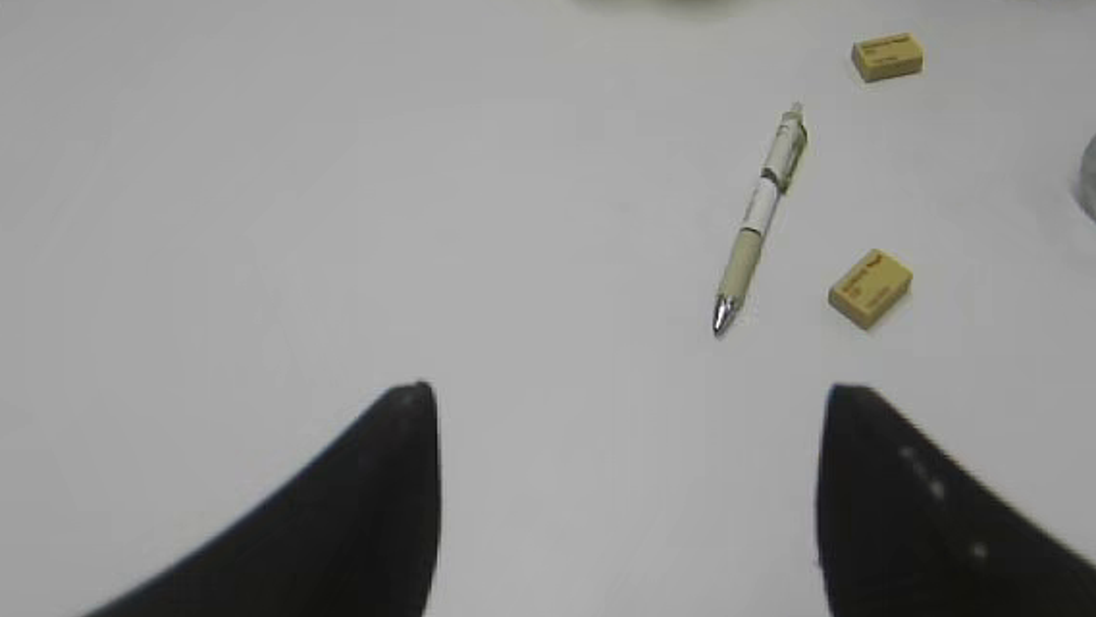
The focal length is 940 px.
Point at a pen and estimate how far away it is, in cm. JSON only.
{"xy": [790, 135], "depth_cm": 46.1}
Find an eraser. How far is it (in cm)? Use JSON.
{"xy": [863, 295], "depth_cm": 39.1}
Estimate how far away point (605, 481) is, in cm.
35.3
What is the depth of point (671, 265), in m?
0.42
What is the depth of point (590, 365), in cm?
38.7
